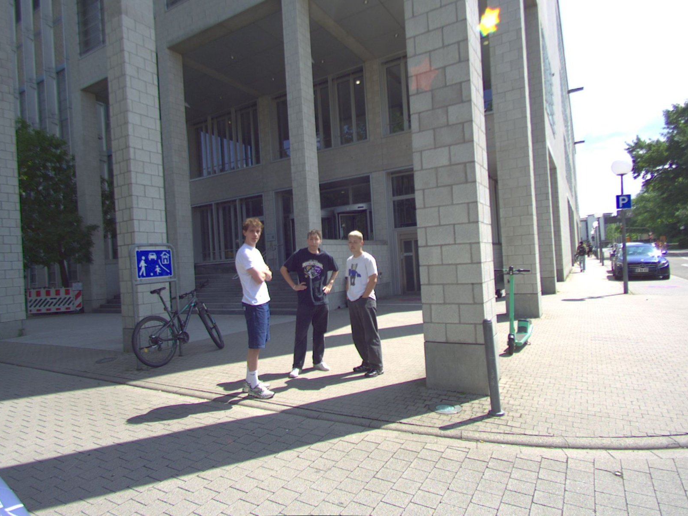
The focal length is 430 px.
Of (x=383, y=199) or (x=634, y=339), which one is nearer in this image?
(x=634, y=339)

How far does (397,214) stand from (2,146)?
12537 millimetres

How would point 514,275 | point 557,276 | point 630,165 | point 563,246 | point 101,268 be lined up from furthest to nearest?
point 630,165
point 563,246
point 101,268
point 557,276
point 514,275

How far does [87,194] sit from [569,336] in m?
17.7

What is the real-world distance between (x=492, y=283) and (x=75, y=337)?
9239 millimetres

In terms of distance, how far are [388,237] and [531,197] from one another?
7.70m

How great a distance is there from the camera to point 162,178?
24.8ft

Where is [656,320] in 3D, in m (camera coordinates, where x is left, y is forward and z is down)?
(-5.69, 8.18, 1.11)

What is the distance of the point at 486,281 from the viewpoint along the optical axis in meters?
4.32

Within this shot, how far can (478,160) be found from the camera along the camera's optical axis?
432 cm

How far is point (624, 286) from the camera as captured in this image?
15.4 metres

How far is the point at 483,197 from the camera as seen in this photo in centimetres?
437

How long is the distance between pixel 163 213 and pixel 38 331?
676cm

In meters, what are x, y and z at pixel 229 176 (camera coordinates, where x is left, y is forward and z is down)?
(5.48, 20.26, -3.80)

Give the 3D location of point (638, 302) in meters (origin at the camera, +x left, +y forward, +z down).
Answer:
(-7.25, 11.02, 1.06)

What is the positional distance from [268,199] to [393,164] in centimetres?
605

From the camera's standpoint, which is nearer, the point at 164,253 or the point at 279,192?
the point at 164,253

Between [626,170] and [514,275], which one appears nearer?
[514,275]

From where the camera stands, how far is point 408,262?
16.9 meters

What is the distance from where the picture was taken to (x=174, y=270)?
6.56 metres

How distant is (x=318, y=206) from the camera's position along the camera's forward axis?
1218 centimetres

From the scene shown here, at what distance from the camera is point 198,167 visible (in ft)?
73.1

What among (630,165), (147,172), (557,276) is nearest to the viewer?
(147,172)
